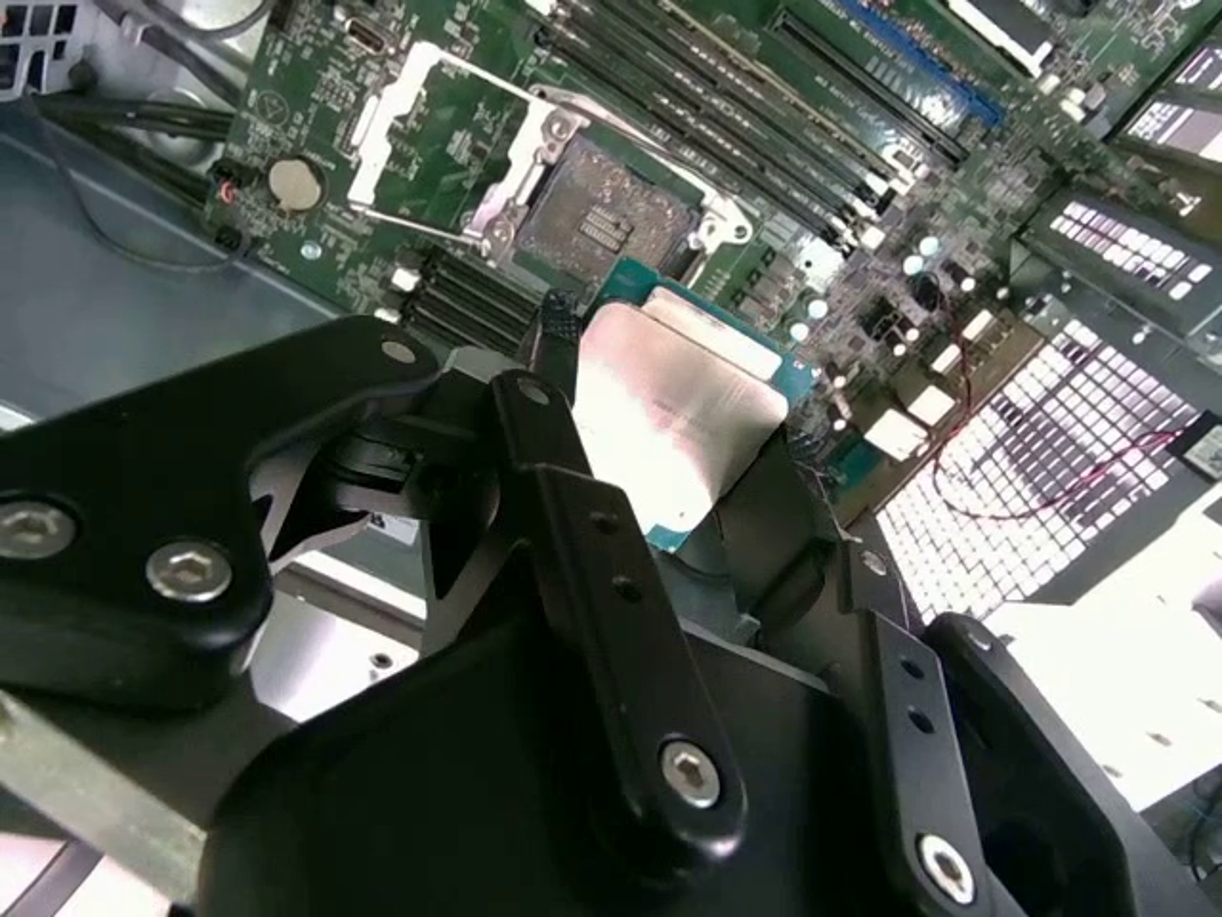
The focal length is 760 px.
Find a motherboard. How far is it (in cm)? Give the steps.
Location: (829, 167)
Edges: (209, 220), (1026, 220)
Apparent size = 1026 - 209 = 817 px
Real size ~ 33.3 cm
Depth = focal length * real size / apparent size = 760 * 33.3 / 817 = 31.0 cm
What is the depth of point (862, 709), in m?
0.084
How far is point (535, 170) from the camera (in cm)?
29.0
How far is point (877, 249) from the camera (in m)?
0.312
